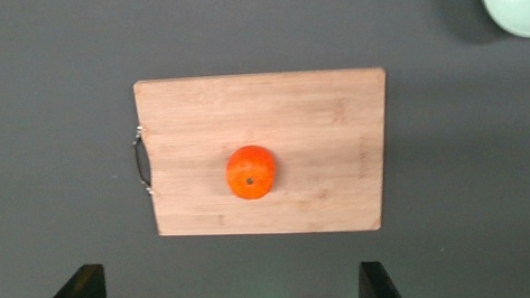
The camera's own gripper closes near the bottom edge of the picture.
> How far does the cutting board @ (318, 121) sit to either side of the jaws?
Maybe 8.7 centimeters right.
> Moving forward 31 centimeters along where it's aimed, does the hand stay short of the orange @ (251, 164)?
Yes.
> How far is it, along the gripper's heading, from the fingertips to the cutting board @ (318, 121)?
The cutting board @ (318, 121) is 42.4 centimeters ahead.
